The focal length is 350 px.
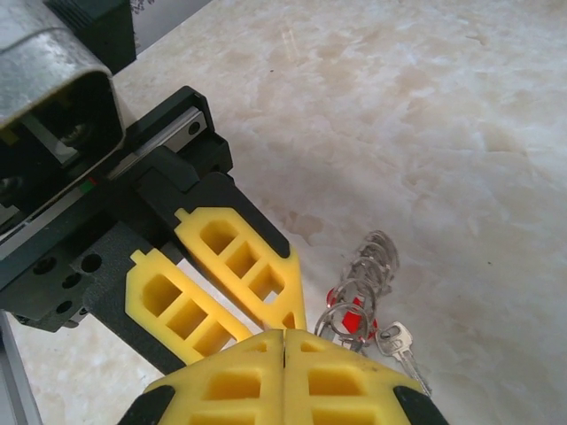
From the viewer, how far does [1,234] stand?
11.4 centimetres

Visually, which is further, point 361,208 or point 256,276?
point 361,208

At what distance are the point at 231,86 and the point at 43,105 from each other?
45.2cm

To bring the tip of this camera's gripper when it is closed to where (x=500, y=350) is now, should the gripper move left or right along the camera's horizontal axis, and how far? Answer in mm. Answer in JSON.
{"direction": "right", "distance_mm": 145}

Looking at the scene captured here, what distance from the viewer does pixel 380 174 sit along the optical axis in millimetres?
337

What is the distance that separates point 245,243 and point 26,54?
0.078 m

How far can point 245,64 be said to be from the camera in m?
0.516

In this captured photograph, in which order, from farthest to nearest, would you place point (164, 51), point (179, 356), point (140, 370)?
1. point (164, 51)
2. point (140, 370)
3. point (179, 356)

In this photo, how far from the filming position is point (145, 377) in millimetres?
289

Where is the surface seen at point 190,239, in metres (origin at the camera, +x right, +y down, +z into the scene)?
(-0.031, 0.008, 0.115)

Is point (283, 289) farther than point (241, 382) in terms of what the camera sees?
Yes

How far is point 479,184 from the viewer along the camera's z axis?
302mm

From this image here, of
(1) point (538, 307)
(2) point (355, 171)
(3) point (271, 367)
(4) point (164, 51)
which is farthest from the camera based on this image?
(4) point (164, 51)

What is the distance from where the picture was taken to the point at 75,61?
0.068m

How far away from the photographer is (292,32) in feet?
1.737

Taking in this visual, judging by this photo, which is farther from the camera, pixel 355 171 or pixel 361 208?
pixel 355 171

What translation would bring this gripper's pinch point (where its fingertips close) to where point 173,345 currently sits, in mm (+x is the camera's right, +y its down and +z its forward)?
(-34, 4, 11)

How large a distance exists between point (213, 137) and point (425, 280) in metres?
0.202

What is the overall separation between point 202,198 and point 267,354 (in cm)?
6.2

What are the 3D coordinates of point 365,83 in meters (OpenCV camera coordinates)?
(0.098, -0.159, 0.417)

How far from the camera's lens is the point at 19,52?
0.061 metres

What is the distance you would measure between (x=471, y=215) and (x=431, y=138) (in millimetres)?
95

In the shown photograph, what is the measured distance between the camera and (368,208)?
320 mm

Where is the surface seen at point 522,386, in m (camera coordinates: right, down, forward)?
(0.150, 0.107, 0.217)

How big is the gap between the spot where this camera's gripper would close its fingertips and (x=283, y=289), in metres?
0.028

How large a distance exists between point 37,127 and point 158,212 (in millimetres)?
44

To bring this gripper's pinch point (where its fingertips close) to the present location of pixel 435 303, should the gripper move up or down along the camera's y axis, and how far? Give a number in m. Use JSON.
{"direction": "down", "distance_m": 0.030}
